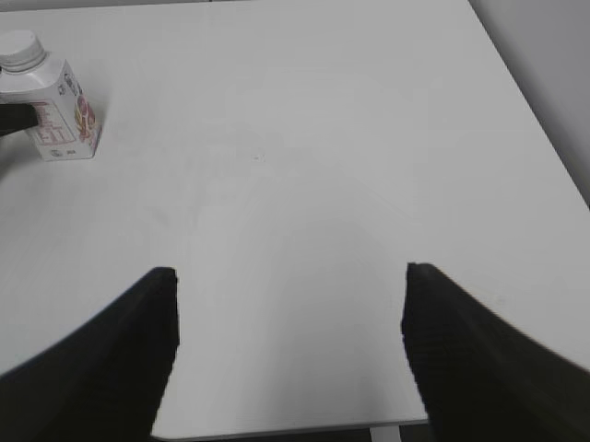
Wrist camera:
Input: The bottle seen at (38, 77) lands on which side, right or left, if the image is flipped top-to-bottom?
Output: left
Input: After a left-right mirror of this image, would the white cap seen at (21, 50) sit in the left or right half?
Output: right
